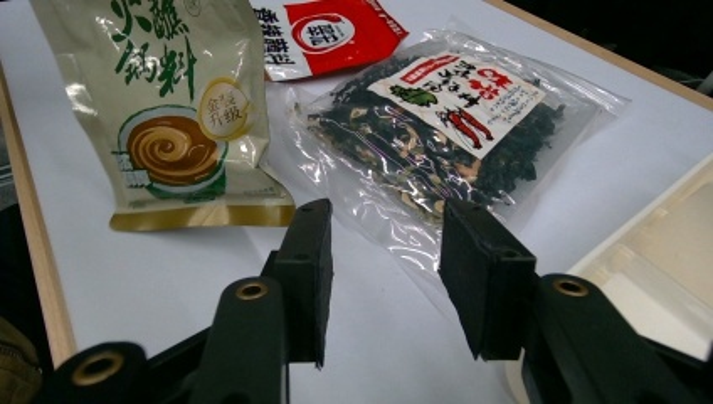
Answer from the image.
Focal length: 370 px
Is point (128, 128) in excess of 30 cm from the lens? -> No.
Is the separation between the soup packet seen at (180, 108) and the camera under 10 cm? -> No.
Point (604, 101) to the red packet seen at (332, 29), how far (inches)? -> 10.4 in.
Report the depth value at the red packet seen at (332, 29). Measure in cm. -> 37.4 cm.
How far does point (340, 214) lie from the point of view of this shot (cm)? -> 23.4 cm.
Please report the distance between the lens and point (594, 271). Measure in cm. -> 18.7 cm.
